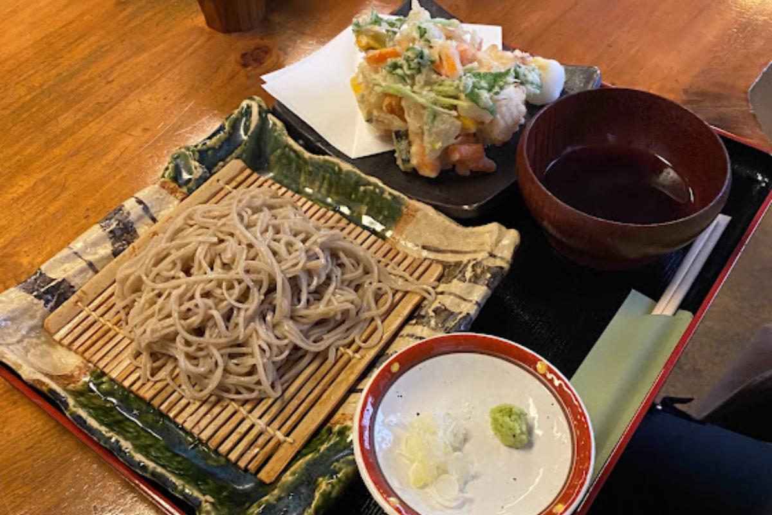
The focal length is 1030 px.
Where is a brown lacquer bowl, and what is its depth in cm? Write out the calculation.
Location: (632, 131)
Edge pixels: (517, 171), (730, 174)
Size in pixels = sqrt((730 - 517)^2 + (174 - 171)^2) = 213 px
Actual size ≈ 11.2 cm
Distance from the camera = focal length * actual size / size in pixels = 1030 * 11.2 / 213 = 54.2 cm
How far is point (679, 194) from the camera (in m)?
0.547
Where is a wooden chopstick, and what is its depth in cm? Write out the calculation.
Location: (690, 267)
Edge pixels: (660, 314), (725, 215)
Size in pixels = sqrt((725 - 660)^2 + (314 - 215)^2) = 118 px
Actual size ≈ 6.2 cm
Distance from the camera = focal length * actual size / size in pixels = 1030 * 6.2 / 118 = 54.1 cm
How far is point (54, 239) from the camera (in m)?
0.570
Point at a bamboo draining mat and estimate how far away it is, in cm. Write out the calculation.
Location: (215, 414)
Edge pixels: (57, 340), (394, 334)
Size in pixels = sqrt((394 - 57)^2 + (340 - 334)^2) = 337 px
Actual size ≈ 16.7 cm
Distance from the camera = focal length * actual size / size in pixels = 1030 * 16.7 / 337 = 51.0 cm
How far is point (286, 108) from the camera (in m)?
0.629
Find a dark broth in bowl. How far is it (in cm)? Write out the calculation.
Location: (619, 184)
Edge pixels: (547, 170), (693, 199)
Size in pixels = sqrt((693 - 547)^2 + (199 - 170)^2) = 149 px
Actual size ≈ 8.0 cm
Distance from the camera = focal length * actual size / size in pixels = 1030 * 8.0 / 149 = 55.3 cm
